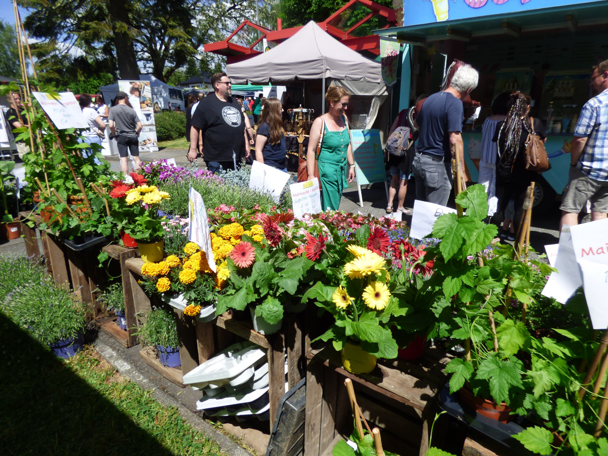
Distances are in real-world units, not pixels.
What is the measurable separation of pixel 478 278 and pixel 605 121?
2.52m

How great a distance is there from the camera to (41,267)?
11.2 feet

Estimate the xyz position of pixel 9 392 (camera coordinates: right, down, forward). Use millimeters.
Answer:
(-1856, 1039, 2400)

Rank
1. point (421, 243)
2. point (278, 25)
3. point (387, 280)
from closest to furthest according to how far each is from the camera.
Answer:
point (387, 280)
point (421, 243)
point (278, 25)

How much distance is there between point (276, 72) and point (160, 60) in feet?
71.5

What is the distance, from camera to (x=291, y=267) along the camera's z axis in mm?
1578

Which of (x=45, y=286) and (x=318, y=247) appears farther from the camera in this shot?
(x=45, y=286)

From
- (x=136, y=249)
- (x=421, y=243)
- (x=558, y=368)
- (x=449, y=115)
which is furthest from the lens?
(x=449, y=115)

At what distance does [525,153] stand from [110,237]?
372 cm

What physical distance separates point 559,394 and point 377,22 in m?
23.0

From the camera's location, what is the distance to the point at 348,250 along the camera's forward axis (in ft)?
4.78

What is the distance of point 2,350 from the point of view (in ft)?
8.93

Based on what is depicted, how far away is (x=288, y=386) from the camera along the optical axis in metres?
1.83

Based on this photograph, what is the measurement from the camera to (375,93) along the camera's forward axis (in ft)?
25.0

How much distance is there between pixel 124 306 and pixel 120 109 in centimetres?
509

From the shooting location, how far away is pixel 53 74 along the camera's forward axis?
22.5 meters

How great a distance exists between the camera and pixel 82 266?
9.66 feet

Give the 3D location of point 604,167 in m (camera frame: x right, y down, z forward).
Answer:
(2.30, -0.46, 2.92)

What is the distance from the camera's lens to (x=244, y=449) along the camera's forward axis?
2031mm

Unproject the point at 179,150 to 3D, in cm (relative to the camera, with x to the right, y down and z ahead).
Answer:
(-440, -274, 1349)

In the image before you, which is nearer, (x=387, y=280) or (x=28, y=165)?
(x=387, y=280)

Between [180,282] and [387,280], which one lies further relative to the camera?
[180,282]

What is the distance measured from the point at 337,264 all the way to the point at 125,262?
1.58 m
